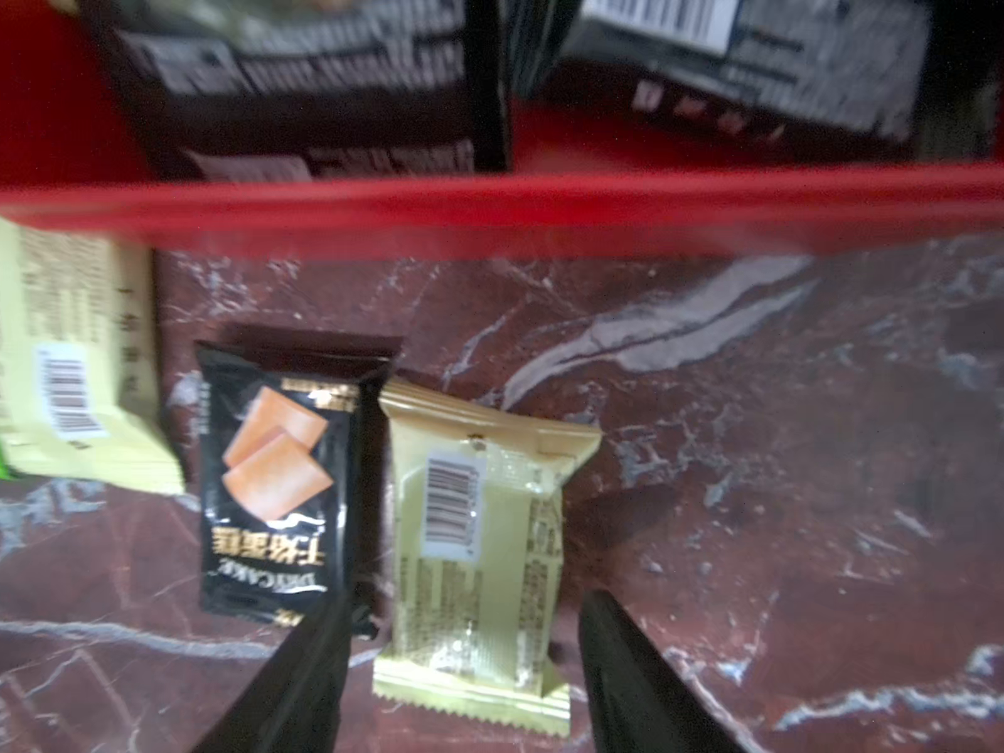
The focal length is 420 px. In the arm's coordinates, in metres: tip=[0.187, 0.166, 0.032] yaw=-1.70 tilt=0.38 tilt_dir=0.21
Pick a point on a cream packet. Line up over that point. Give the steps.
Cream packet: at (482, 464)
Spot straight below the gripper: (470, 584)
Gap right in the picture ≈ 0.003 m
Gap up in the picture ≈ 0.030 m
Picture right, in the arm's axes = (cos(yaw), sin(yaw)) = (cos(-1.70), sin(-1.70)) = (-0.129, -0.992)
Picture up, in the arm's axes = (-sin(yaw), cos(yaw)) = (0.992, -0.129)
Move = gap right * picture right + gap up * picture up = 0.003 * (-0.129, -0.992) + 0.030 * (0.992, -0.129) = (0.029, -0.007) m
Goal = tip + move = (0.187, 0.166) + (0.029, -0.007) = (0.216, 0.159) m
Distance to move = sqrt(0.029^2 + (-0.007)^2) = 0.030 m
Already lined up (within 0.02 m)? 0.030 >= 0.02, so no
